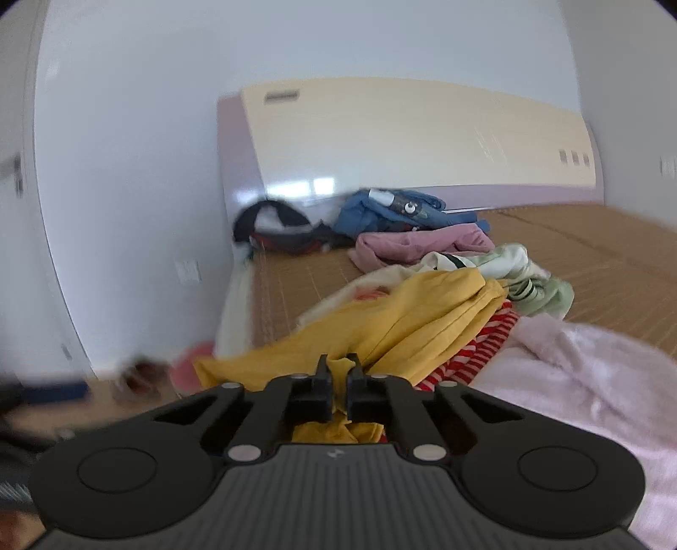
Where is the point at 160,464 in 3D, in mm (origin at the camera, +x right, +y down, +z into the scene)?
(-34, 36, 47)

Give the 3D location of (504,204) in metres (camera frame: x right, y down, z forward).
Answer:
(0.617, -0.286, 1.001)

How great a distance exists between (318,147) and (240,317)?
0.570 metres

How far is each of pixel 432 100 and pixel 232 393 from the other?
1.102 meters

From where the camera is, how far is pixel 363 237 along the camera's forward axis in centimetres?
53.9

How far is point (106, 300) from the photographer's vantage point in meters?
0.956

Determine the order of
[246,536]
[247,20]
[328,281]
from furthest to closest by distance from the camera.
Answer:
1. [247,20]
2. [328,281]
3. [246,536]

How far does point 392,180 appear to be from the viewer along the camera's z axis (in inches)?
35.93

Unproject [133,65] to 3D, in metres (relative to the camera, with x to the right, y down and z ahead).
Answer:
(-0.669, -0.723, 0.685)

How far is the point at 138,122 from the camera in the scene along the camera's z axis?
77.2cm

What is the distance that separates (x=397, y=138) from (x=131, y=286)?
1.043 m

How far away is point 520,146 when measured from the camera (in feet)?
3.208

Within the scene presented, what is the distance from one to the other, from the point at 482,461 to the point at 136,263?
1.155m

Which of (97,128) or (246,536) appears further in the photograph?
(97,128)

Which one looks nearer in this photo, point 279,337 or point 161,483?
point 161,483

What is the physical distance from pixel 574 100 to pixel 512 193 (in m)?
0.824

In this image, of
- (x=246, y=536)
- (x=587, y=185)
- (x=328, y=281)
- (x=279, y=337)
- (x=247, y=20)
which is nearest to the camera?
(x=246, y=536)

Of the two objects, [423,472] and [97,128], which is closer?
[423,472]

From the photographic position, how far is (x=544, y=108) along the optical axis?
987 mm

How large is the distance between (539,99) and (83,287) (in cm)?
206.5

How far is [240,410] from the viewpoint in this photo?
0.080 metres

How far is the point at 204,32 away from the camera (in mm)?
700

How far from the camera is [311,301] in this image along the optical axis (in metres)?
0.512
